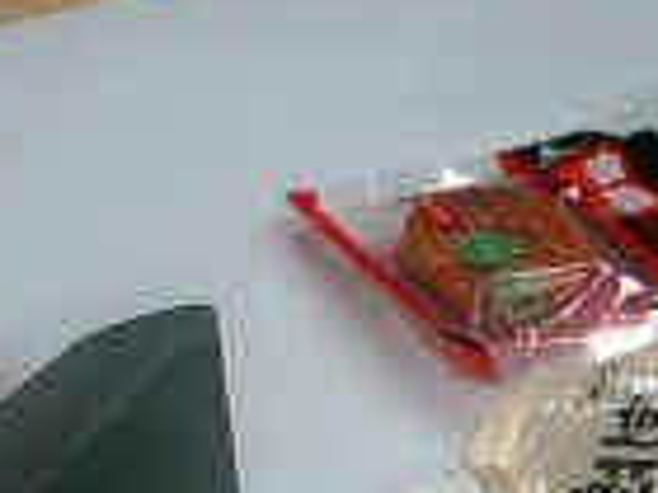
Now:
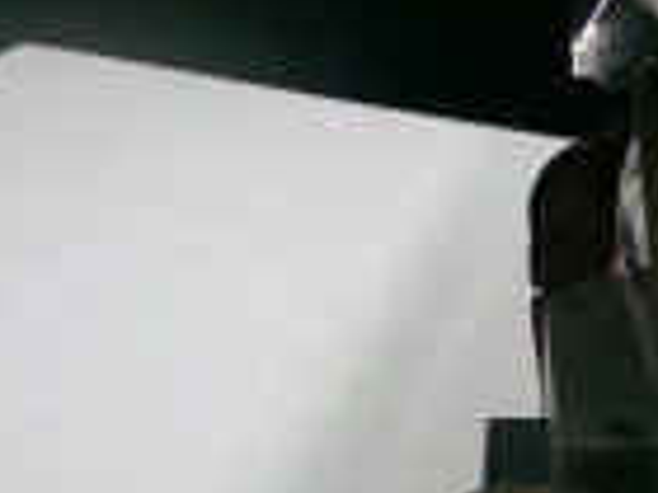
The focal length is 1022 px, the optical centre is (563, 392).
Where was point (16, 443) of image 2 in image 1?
[450, 135]
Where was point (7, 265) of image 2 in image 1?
[456, 36]
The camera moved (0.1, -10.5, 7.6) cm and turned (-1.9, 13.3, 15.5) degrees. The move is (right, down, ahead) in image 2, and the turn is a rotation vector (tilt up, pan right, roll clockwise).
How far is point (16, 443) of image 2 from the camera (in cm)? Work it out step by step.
In image 1: (450, 135)
Lens distortion: small
Corrected for the turn = (450, 135) rotated by (1.9, -13.3, -15.5) degrees = (123, 157)
Parallax in y = 157 - 443 = -286 px
Pixels from centre = 157 - 392 = -235 px
Depth = (focal length * move down - pixels from centre * move ahead) / parallax = (1022 * (-10.5) - (-235) * 7.6) / (-286) = (-10731 - (-1786)) / (-286) = -8945 / (-286) = 31.3 cm
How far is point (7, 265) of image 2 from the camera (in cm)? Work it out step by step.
In image 1: (456, 36)
Lens distortion: small
Corrected for the turn = (456, 36) rotated by (1.9, -13.3, -15.5) degrees = (99, 52)
Parallax in y = 52 - 265 = -213 px
Pixels from centre = 52 - 392 = -340 px
Depth = (focal length * move down - pixels from centre * move ahead) / parallax = (1022 * (-10.5) - (-340) * 7.6) / (-213) = (-10731 - (-2584)) / (-213) = -8147 / (-213) = 38.2 cm
